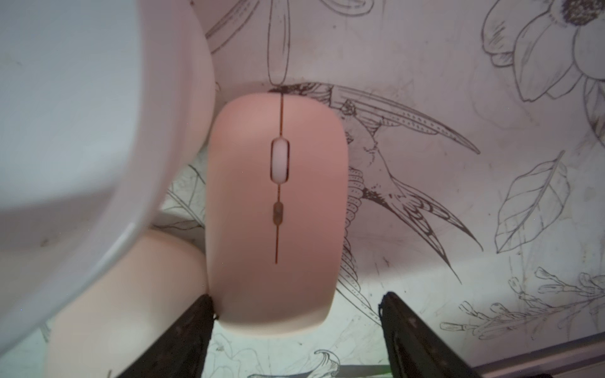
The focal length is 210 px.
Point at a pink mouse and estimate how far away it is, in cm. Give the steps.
Position in the image: (276, 209)
Endpoints: (205, 211), (344, 219)
Size in pixels = sqrt((344 - 205)^2 + (219 - 211)^2) = 139 px
Physical size: about 5.7 cm
Depth = focal length * physical size / size in pixels = 210 * 5.7 / 139 = 8.6 cm
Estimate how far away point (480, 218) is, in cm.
11.9
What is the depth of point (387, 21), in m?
0.090
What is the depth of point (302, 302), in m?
0.092
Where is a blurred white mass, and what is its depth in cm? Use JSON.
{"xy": [65, 131], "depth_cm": 6.0}
